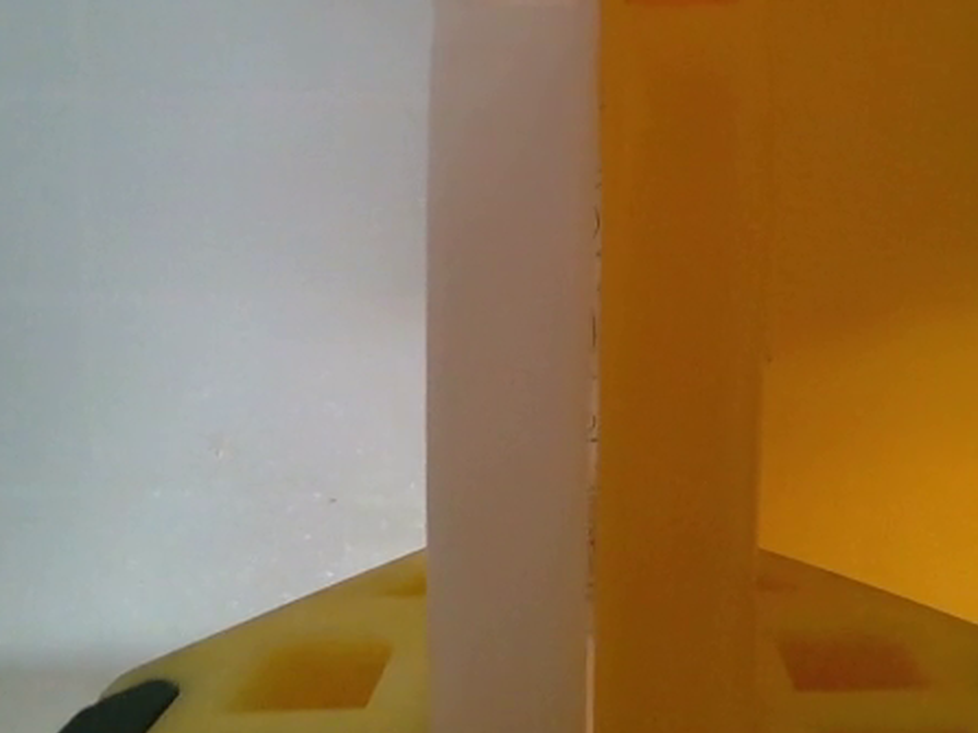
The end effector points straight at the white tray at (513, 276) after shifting 1 cm to the left and 5 cm up.
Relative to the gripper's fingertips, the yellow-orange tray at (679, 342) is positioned 1 cm to the right, 4 cm up and 2 cm back.
